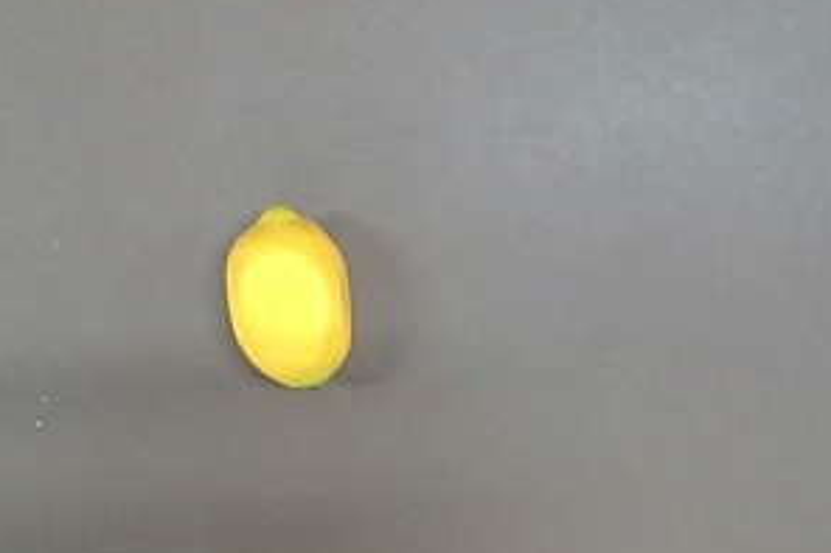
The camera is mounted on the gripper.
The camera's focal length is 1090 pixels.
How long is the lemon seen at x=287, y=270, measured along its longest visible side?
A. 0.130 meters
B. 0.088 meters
B. 0.088 meters
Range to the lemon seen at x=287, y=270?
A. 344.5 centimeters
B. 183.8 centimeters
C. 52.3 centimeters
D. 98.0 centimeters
C. 52.3 centimeters
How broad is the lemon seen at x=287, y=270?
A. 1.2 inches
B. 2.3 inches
B. 2.3 inches
